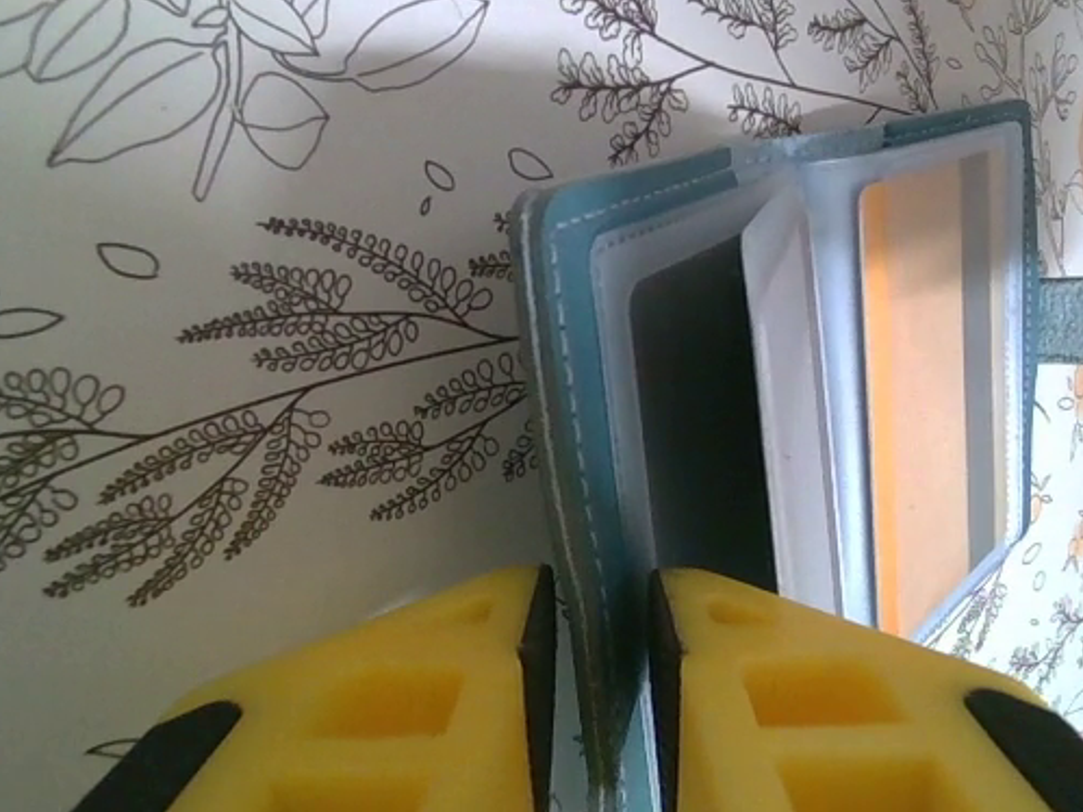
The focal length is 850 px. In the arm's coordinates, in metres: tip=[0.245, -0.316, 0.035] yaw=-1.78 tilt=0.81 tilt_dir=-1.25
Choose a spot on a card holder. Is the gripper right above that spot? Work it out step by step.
Card holder: pixel (712, 305)
Where the gripper would land: (603, 606)
Offset right in the image ≈ 0.019 m
Offset up in the image ≈ 0.033 m
Image right, in the arm's axes = (cos(yaw), sin(yaw)) = (cos(-1.78), sin(-1.78)) = (-0.208, -0.978)
Image up, in the arm's axes = (-sin(yaw), cos(yaw)) = (0.978, -0.208)
Move = offset right × image right + offset up × image up = 0.019 × (-0.208, -0.978) + 0.033 × (0.978, -0.208) = (0.028, -0.025) m
Goal = tip + move = (0.245, -0.316) + (0.028, -0.025) = (0.273, -0.341) m
Distance to move = √(0.028² + (-0.025)²) = 0.038 m
Lined up (within 0.02 m)? 0.038 ≥ 0.02, so no
